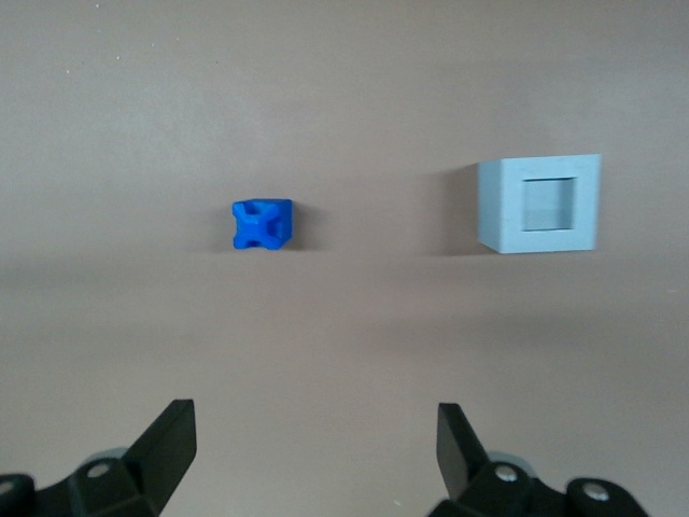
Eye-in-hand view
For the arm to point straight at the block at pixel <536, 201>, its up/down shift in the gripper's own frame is 8 cm up.
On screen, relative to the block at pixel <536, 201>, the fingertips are lower.
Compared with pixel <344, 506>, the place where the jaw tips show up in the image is higher.
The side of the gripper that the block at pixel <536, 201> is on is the right.
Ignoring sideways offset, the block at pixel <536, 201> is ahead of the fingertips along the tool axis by 26 cm.
